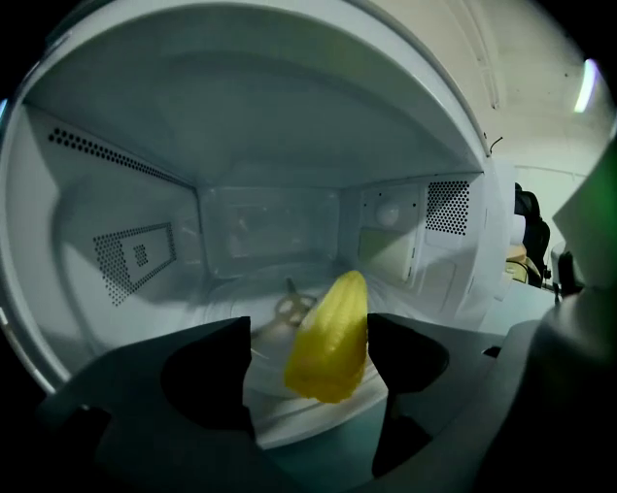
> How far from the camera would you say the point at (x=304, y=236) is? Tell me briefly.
Approximately 324 mm.
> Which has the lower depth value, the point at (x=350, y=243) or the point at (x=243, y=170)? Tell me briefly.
Closer: the point at (x=243, y=170)
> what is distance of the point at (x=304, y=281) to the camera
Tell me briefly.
252 mm or so.
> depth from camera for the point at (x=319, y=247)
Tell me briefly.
About 339 mm from the camera.
